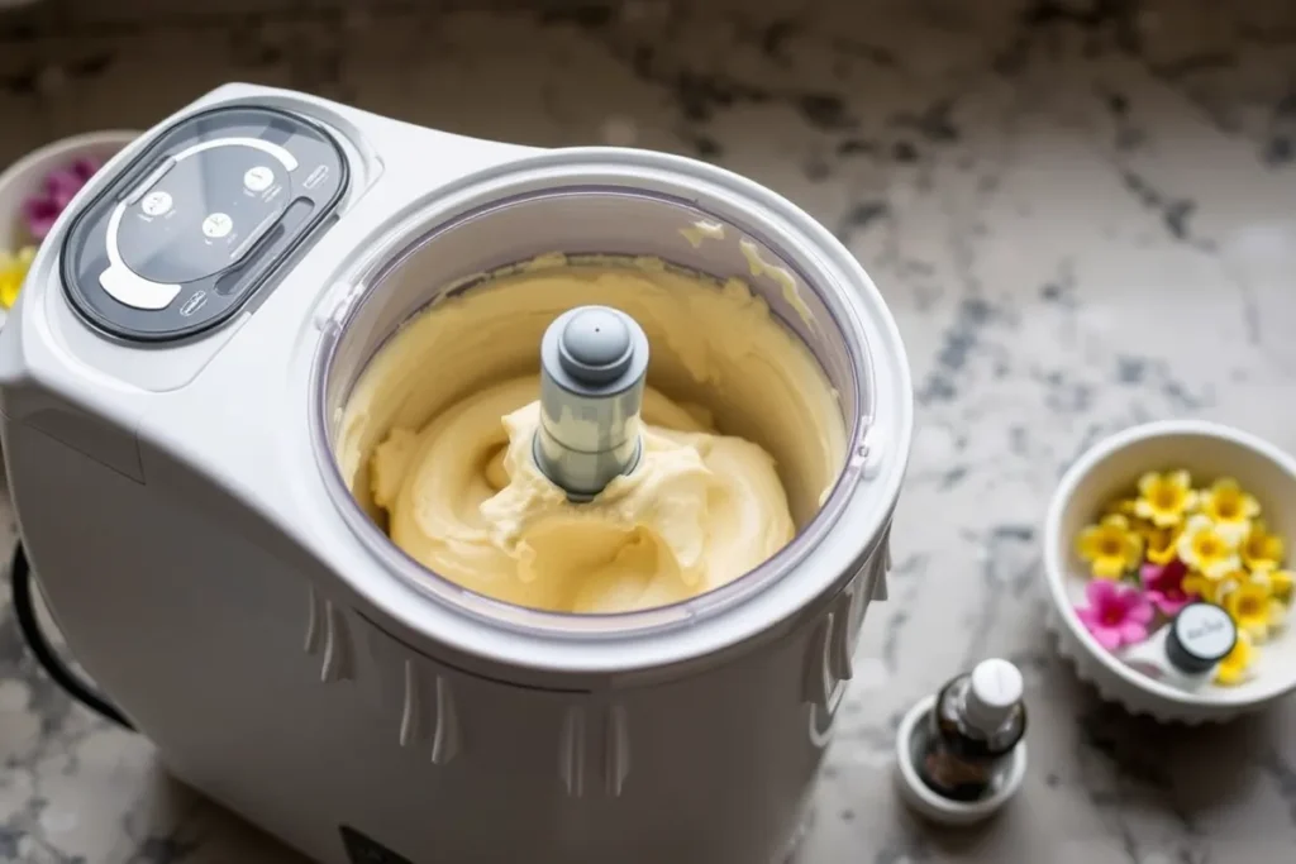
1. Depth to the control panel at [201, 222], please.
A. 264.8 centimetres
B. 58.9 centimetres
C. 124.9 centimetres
B. 58.9 centimetres
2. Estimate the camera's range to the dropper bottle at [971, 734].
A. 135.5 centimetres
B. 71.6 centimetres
B. 71.6 centimetres
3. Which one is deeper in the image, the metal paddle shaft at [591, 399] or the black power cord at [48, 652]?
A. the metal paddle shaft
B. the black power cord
B. the black power cord
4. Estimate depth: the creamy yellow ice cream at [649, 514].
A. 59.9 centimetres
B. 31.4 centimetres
A. 59.9 centimetres
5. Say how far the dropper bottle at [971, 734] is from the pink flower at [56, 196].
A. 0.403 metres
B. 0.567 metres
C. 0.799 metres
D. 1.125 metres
A. 0.403 metres
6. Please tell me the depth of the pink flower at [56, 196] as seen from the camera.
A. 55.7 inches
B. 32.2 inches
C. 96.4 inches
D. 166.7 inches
B. 32.2 inches
